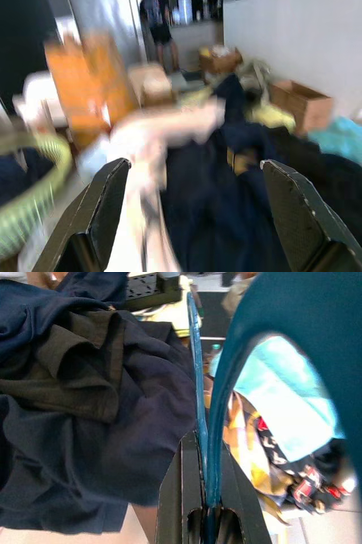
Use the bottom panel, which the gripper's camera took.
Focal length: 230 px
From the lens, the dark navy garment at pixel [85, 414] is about 21.4 centimeters away.
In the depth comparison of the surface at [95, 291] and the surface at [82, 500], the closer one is the surface at [82, 500].
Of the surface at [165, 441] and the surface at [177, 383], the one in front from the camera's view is the surface at [165, 441].
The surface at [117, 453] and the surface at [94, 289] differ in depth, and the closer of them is the surface at [117, 453].
